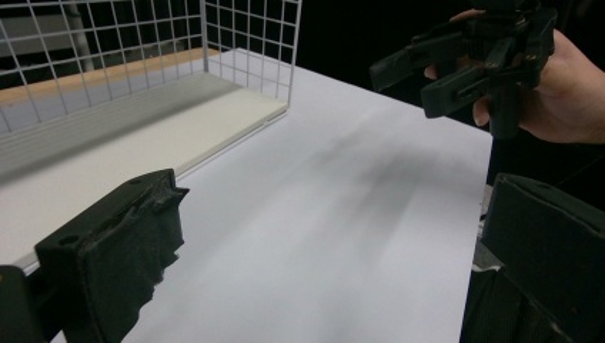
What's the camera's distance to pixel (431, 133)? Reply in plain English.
From the lens, pixel (431, 133) is about 44.8 cm away.
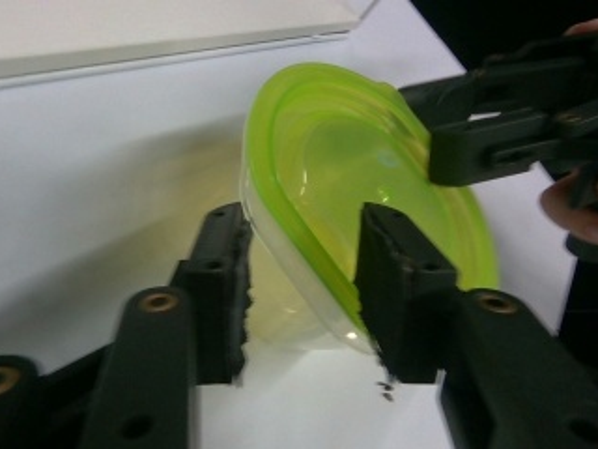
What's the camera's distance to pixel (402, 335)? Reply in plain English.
From the lens, pixel (402, 335) is about 7.7 cm away.
